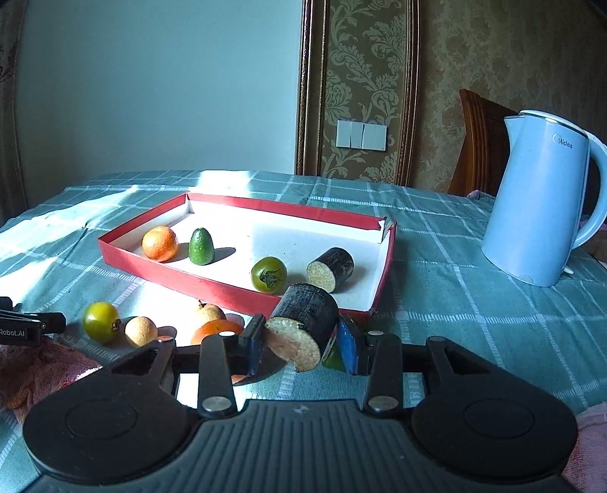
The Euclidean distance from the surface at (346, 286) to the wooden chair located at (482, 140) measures 0.966 meters.
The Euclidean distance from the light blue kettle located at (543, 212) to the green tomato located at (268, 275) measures 0.351 meters.
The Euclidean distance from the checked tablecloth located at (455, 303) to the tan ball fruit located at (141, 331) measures 0.290 meters.
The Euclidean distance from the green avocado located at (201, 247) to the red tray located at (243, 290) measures 0.105 meters.
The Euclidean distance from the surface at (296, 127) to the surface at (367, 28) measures 0.431 meters.
